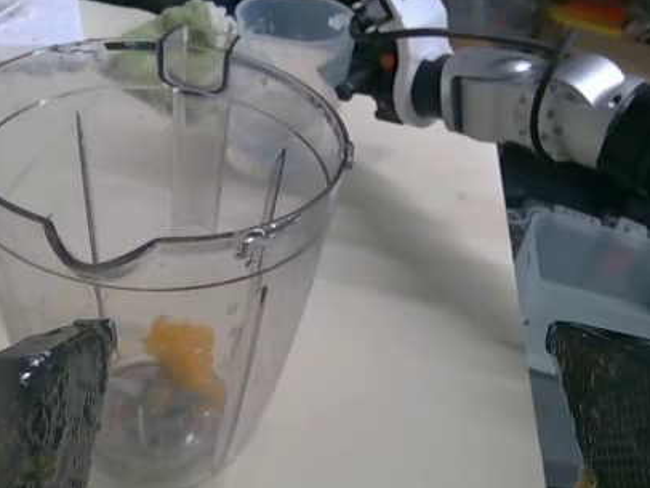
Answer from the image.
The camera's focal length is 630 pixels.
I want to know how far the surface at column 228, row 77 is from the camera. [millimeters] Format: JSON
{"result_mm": 256}
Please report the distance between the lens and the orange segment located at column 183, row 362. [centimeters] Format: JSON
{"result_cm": 20}
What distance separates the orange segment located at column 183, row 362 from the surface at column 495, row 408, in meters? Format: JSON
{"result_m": 0.23}
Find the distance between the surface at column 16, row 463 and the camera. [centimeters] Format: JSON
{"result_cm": 6}
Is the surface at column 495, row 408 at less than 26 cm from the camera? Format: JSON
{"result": false}
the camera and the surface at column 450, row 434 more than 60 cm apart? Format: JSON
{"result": false}
